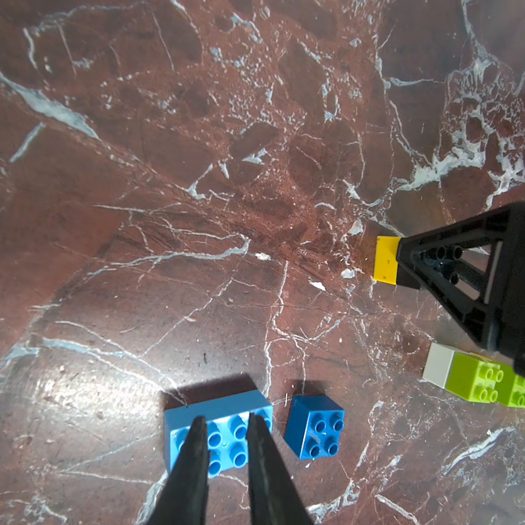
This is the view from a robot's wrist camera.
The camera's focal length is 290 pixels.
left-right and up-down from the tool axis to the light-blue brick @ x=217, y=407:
left 5 mm and down 65 mm
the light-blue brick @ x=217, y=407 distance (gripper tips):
88 mm
